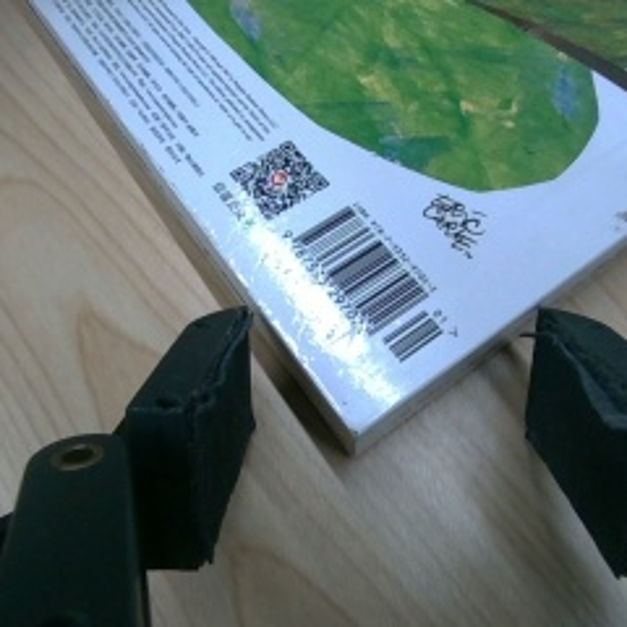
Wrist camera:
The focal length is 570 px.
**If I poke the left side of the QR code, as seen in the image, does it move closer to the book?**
yes

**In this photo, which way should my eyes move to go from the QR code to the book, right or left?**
right

